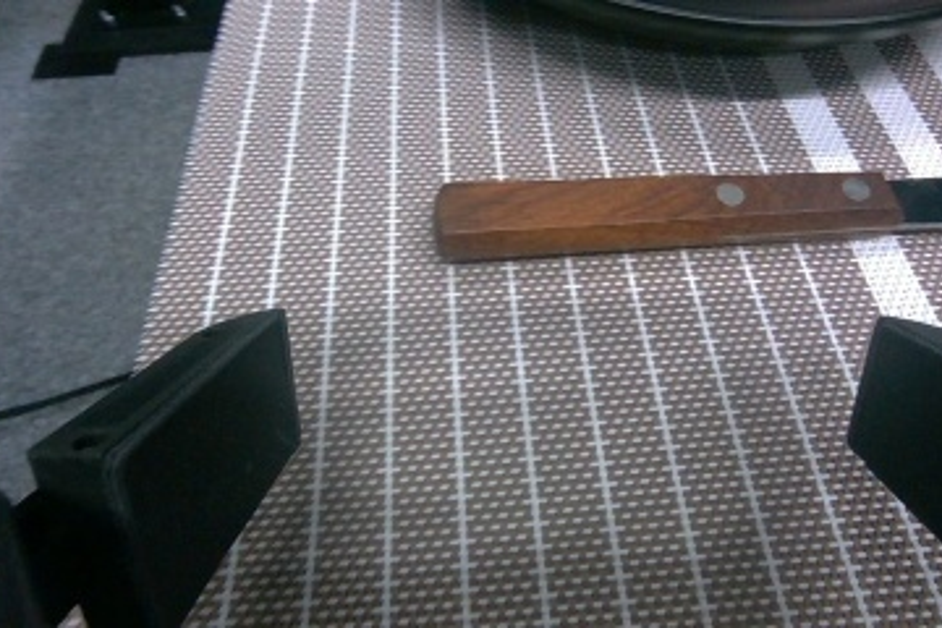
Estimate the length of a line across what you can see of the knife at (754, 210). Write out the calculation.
Physical size ≈ 1.4 cm
Edge pixels: (754, 176), (755, 241)
Apparent size = √((755 - 754)² + (241 - 176)²) = 65 px
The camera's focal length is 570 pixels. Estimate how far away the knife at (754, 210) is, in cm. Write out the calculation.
Distance from the camera = focal length × physical size / apparent size = 570 × 1.4 / 65 = 12.3 cm
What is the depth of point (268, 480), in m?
0.08
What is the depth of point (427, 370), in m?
0.11
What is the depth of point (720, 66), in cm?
15.7
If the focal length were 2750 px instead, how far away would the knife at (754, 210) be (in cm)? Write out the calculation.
Distance from the camera = focal length × physical size / apparent size = 2750 × 1.4 / 65 = 59.2 cm
